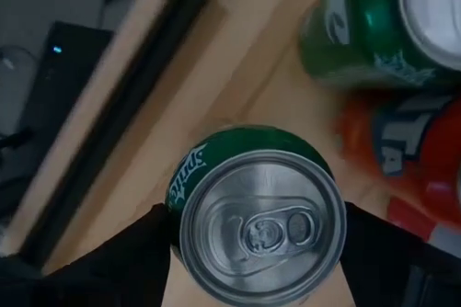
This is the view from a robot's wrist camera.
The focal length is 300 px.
- Scanning this photo from top to bottom, which of the red can seen at (422, 139) or the silver can seen at (459, 28) do you reach last?
= the red can
- In standard image coordinates, where y grows downward, which of the silver can seen at (459, 28) or the red can seen at (422, 139) has the larger y value?
= the red can
- If you stood behind the lens, would the green soda can seen at (255, 202) be on your right compared to the red can seen at (422, 139)?
= no
- If the wrist camera were rolled a full turn about its viewing axis before the shot, which side of the green soda can seen at (255, 202) would the red can seen at (422, 139) appear on, right or left?
= right
